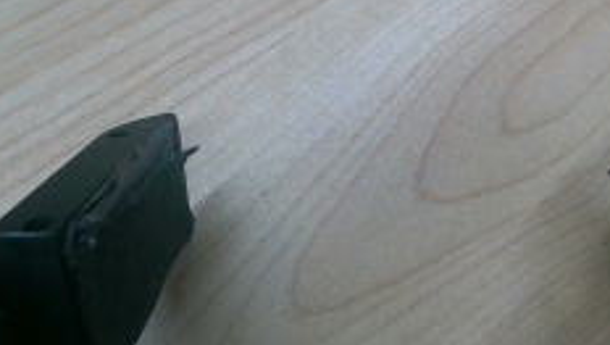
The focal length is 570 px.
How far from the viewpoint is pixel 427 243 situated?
0.10 metres

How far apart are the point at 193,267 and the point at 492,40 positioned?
0.249 ft

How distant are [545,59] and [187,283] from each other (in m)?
0.08

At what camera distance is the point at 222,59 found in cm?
12.2

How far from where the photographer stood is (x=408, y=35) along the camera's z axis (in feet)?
0.39

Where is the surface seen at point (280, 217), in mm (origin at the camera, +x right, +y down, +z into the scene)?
(-4, 8, 107)

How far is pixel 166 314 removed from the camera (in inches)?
4.03

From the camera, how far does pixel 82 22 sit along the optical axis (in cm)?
12.8

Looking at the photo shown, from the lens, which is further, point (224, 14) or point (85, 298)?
point (224, 14)

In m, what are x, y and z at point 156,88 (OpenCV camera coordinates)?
(-0.030, -0.017, 0.120)

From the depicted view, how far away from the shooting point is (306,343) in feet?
0.32

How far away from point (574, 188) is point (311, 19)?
6.5cm

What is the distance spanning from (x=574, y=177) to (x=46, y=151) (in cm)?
10.3

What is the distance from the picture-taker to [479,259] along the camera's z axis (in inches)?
3.96

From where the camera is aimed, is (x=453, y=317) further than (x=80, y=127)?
No

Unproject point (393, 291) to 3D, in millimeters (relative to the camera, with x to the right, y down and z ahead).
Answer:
(16, 21, 100)

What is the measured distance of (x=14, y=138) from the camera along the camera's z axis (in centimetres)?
11.9

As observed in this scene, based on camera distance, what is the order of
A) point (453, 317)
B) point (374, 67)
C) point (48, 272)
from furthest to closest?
point (374, 67) > point (453, 317) > point (48, 272)

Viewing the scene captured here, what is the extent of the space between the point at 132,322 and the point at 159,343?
0.086 feet

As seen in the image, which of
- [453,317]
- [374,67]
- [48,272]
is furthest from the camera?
[374,67]

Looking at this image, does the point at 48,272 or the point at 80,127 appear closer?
the point at 48,272

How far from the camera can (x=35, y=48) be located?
12.7cm

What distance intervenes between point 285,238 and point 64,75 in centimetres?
5.9
